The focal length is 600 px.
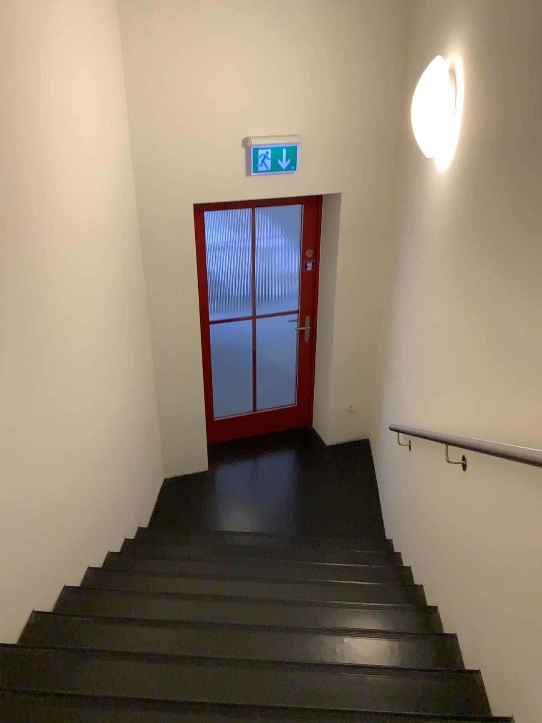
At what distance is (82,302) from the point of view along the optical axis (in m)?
2.77

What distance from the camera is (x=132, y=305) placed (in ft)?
12.0

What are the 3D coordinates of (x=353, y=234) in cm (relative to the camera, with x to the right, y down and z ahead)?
(60, -86, 434)

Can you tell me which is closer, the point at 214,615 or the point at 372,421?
the point at 214,615

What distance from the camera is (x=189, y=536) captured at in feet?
12.2

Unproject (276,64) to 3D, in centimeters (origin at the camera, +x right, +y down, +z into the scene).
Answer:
(4, -173, 360)

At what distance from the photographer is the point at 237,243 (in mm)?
4801

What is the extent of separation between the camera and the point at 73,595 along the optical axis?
264 cm

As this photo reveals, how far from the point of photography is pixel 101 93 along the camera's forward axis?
2969mm

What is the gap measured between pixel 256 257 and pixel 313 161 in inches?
45.1

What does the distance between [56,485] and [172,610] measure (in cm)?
70

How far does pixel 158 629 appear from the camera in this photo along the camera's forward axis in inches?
89.1

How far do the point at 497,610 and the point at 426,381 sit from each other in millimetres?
1248

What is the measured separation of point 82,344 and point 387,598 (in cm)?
184

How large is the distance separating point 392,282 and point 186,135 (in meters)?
1.65

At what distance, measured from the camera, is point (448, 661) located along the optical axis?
209 centimetres

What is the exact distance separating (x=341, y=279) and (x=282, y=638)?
2.85 metres

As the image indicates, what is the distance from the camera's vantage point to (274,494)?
456 cm

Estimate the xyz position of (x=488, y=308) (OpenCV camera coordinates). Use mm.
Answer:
(716, -150, 1969)

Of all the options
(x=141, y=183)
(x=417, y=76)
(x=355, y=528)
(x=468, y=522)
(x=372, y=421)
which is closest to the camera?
(x=468, y=522)

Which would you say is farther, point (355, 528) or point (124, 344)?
point (355, 528)

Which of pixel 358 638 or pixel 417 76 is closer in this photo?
pixel 358 638

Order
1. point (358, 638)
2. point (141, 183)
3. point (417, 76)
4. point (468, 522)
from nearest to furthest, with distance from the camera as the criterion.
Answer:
1. point (468, 522)
2. point (358, 638)
3. point (417, 76)
4. point (141, 183)
